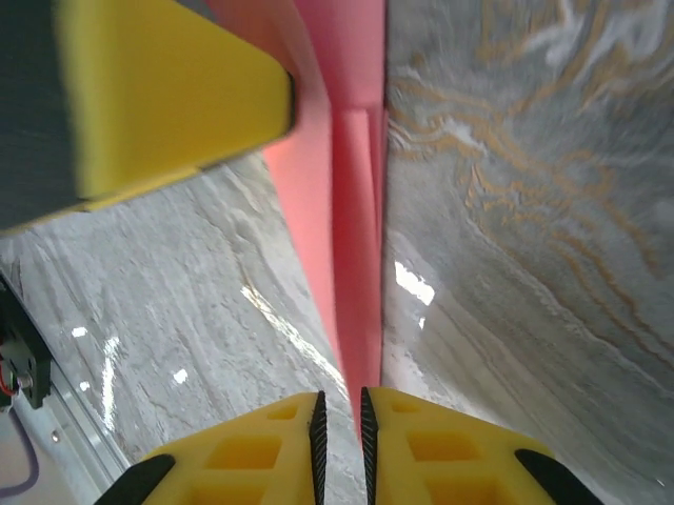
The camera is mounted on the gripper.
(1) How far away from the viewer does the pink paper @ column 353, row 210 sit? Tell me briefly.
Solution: Depth: 4.1in.
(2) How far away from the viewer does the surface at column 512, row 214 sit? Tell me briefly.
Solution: Depth: 3.3in.
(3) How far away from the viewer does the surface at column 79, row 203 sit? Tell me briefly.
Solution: Depth: 2.6in.
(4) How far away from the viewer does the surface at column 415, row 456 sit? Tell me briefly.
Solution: Depth: 2.8in.
